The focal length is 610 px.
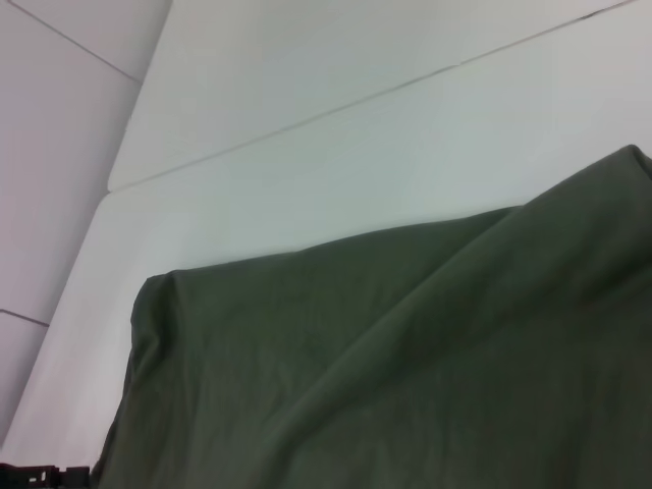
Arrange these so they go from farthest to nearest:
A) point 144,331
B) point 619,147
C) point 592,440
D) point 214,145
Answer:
point 214,145 > point 144,331 > point 619,147 > point 592,440

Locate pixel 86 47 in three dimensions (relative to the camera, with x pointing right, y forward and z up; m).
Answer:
(-0.367, 0.931, 0.298)

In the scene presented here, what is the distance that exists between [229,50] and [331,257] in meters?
0.431

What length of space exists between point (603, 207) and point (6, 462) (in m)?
0.752

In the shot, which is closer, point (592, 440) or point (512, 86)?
point (592, 440)

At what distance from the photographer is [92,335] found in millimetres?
725

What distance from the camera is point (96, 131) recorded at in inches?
36.77

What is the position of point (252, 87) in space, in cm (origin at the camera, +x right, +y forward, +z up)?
(-8.8, 68.3, 17.6)

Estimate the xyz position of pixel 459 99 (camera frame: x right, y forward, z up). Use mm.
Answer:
(89, 433, 103)

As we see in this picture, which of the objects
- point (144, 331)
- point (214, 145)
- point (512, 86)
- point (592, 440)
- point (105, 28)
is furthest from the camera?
point (105, 28)

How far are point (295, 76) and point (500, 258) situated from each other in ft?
1.164

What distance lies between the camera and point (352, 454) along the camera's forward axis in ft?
1.169

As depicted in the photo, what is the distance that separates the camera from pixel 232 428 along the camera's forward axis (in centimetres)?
43.8

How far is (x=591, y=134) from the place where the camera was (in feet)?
1.132

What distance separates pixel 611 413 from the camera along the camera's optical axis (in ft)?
0.879

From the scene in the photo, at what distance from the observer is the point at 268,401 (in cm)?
43.0

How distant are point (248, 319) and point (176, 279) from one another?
133 mm

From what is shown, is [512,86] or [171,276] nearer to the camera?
[512,86]

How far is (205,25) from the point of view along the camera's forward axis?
2.860 feet

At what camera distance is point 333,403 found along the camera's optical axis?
38.3cm

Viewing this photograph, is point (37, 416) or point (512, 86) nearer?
point (512, 86)

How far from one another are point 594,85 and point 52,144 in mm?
765

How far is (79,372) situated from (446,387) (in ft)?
1.703
